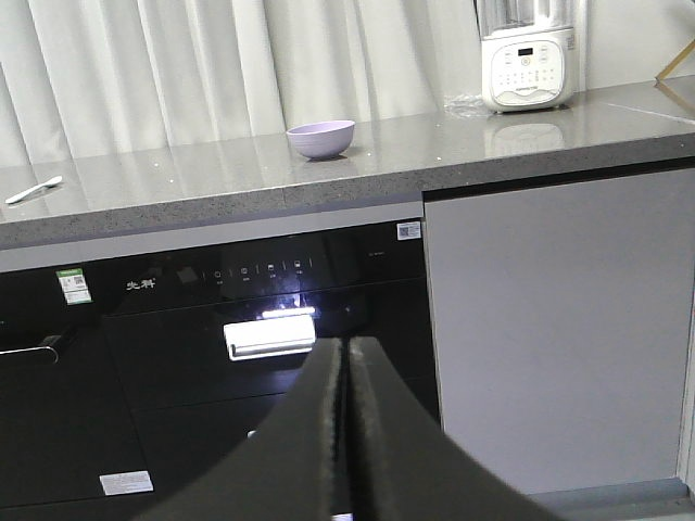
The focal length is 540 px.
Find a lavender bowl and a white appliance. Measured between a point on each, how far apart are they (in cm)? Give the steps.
Lavender bowl: at (321, 140), depth ~ 99.6 cm
White appliance: at (529, 54), depth ~ 116.5 cm
Gap across the image ~ 48.5 cm
Depth gap = 116.5 - 99.6 = 16.9 cm
Distance = sqrt(gap across the image**2 + depth gap**2) = sqrt(48.5**2 + 16.9**2) = 51.4 cm
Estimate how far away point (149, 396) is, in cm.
104.1
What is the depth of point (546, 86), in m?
1.179
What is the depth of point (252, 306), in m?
0.976
